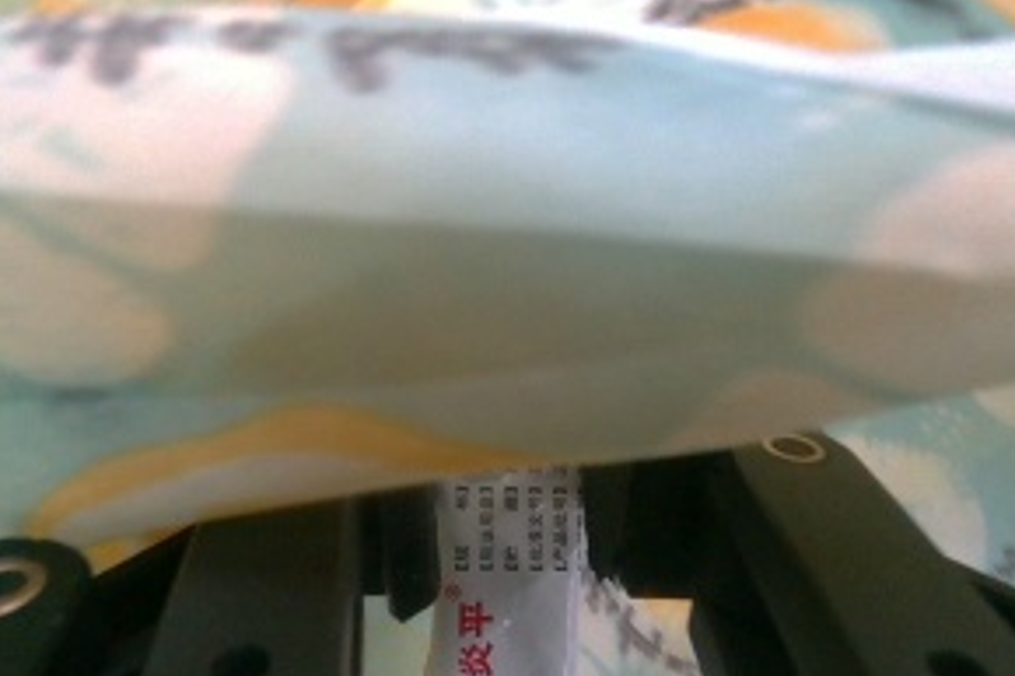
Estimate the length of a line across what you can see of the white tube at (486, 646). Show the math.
True size ≈ 1.8 cm
Endpoints: (432, 645), (575, 649)
Apparent size = sqrt((575 - 432)^2 + (649 - 645)^2) = 143 px
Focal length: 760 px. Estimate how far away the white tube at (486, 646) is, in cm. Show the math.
Distance = focal length * true size / apparent size = 760 * 1.8 / 143 = 9.6 cm
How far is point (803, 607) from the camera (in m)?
0.062
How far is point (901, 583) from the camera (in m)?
0.061
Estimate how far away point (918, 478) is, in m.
0.168
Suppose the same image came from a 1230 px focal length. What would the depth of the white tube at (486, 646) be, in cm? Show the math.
Distance = focal length * true size / apparent size = 1230 * 1.8 / 143 = 15.5 cm
